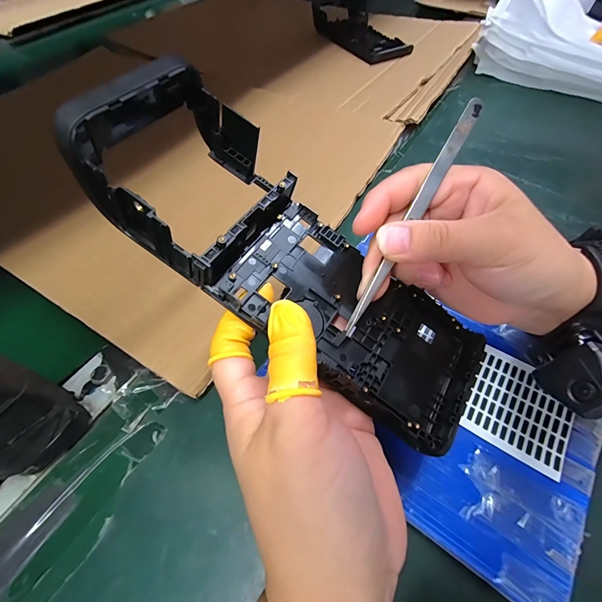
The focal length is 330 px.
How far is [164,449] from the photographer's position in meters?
0.220

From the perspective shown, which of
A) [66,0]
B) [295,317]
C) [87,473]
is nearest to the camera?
[295,317]

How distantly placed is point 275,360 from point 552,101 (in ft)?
1.966

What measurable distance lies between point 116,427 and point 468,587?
230mm

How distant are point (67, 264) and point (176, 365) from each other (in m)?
0.147

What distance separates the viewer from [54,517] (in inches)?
7.95

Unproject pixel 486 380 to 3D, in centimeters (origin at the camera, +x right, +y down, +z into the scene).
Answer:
(12.7, 5.4, 22.2)

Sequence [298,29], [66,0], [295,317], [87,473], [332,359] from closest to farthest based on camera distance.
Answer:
[295,317]
[332,359]
[87,473]
[298,29]
[66,0]

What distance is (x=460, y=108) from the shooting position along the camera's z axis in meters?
0.444

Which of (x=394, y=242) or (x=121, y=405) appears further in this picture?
(x=121, y=405)

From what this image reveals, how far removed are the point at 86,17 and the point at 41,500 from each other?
105.8 cm

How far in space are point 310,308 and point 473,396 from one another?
133mm

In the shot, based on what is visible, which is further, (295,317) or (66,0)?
(66,0)

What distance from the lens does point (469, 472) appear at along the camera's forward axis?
19.4cm

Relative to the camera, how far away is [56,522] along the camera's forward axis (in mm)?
201

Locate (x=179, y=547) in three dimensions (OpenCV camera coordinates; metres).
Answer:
(-0.069, 0.140, 0.190)

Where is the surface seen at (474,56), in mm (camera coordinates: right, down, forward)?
(277, -389, 507)

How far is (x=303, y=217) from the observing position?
0.192m

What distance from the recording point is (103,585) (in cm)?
18.4

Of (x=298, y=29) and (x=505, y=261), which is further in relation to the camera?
(x=298, y=29)

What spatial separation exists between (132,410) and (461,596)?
0.226 meters

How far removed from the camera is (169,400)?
236 mm

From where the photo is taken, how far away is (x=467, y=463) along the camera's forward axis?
0.197 m
